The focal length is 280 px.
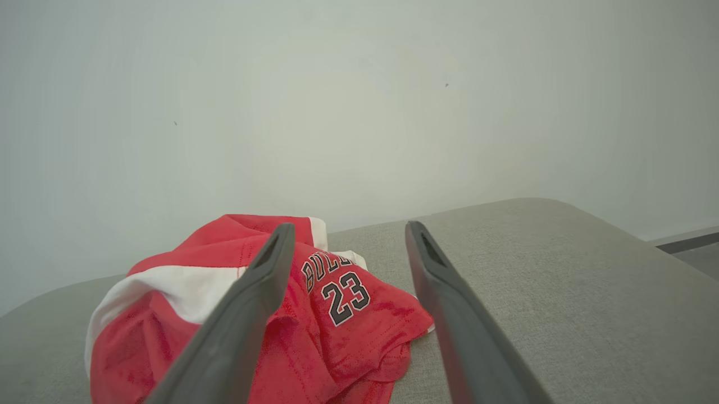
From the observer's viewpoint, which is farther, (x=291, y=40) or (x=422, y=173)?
(x=422, y=173)

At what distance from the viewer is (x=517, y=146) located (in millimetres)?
599

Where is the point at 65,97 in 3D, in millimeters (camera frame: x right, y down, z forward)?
(-617, -220, 549)

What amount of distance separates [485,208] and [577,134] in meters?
0.336

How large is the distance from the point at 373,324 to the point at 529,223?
29.8 cm

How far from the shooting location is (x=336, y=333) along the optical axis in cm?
21.7

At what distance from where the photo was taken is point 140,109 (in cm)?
56.1

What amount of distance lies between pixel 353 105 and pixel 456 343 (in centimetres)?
55.4

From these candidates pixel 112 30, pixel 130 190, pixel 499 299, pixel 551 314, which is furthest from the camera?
pixel 130 190

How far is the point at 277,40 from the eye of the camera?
52.7 centimetres

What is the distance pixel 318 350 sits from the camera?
18.0 cm

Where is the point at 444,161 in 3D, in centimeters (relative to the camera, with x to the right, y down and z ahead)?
(19.0, -8.7, 60.9)

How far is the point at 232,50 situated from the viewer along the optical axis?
0.530 m

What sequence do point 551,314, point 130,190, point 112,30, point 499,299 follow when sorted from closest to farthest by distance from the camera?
point 551,314 → point 499,299 → point 112,30 → point 130,190

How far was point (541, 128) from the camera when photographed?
1.924 feet

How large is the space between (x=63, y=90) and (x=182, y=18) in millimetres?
307

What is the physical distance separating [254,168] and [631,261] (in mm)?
629

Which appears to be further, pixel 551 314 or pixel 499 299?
pixel 499 299

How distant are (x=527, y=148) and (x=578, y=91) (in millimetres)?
151

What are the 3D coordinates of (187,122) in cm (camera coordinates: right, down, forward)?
(-35.7, -16.5, 57.2)

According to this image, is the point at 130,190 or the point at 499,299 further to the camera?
the point at 130,190

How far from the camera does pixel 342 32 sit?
525 mm

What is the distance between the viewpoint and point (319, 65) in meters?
0.542
